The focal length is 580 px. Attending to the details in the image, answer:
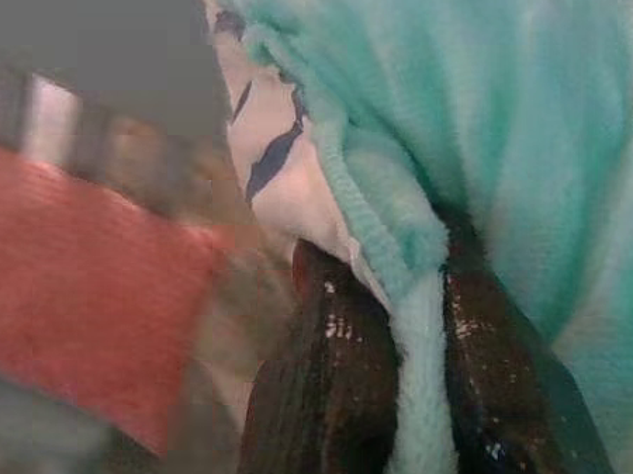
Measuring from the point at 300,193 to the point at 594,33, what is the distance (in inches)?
2.60

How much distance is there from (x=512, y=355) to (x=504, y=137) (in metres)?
0.042

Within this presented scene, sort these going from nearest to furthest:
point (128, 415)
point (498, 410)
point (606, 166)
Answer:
1. point (498, 410)
2. point (606, 166)
3. point (128, 415)

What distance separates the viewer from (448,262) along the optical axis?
0.235 feet

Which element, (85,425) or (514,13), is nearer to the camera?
(514,13)

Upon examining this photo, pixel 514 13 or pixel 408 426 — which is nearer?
pixel 408 426

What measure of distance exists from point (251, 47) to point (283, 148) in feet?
0.080

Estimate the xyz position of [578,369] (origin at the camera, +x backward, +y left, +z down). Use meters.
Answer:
(-0.083, -0.038, 0.019)

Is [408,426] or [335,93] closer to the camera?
[408,426]

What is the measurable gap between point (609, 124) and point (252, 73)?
67 millimetres

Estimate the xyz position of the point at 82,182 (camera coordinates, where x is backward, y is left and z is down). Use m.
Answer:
(-0.644, 0.256, -0.061)

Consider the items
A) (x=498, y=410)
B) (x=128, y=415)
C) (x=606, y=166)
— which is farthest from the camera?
(x=128, y=415)

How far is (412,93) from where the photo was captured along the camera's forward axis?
0.302 feet

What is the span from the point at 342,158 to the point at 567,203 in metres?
0.036

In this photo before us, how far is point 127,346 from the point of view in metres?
0.548

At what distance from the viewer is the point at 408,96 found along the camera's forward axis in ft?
0.302

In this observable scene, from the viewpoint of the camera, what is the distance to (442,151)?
9.1 cm

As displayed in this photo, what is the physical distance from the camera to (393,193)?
7.8cm

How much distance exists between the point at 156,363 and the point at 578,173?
0.519 m

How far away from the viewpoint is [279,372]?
0.066 m

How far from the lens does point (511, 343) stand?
0.062 metres

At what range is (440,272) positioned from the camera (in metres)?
0.070

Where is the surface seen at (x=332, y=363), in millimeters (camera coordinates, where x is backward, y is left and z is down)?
(-62, -2, 13)
